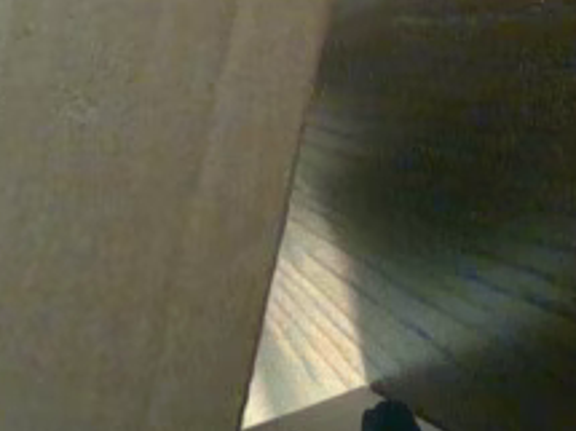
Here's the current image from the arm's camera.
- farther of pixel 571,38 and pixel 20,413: pixel 571,38
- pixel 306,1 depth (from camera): 10.2 cm
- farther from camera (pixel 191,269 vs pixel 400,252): pixel 400,252
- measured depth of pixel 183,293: 10.4 cm
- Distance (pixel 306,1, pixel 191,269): 3.4 cm
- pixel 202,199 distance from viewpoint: 10.2 cm
